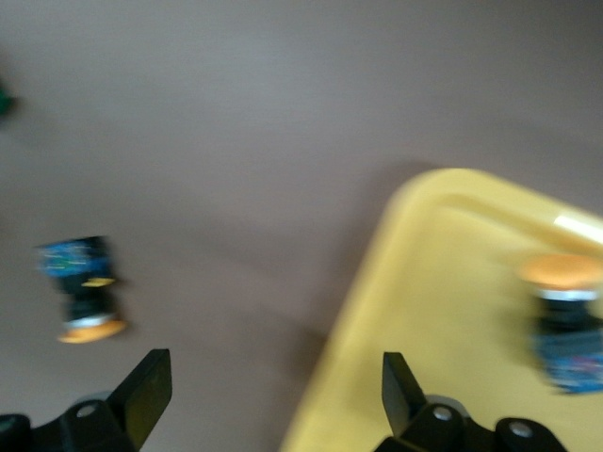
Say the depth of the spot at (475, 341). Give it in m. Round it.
About 0.25 m.
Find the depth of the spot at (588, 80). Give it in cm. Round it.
22 cm from the camera.
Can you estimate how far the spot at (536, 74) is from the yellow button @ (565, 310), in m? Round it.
Approximately 0.14 m.
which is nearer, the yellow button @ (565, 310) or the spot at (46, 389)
That's the yellow button @ (565, 310).
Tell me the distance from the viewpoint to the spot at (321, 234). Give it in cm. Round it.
That's 26 cm.
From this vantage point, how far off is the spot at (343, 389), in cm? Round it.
Close to 27 cm.
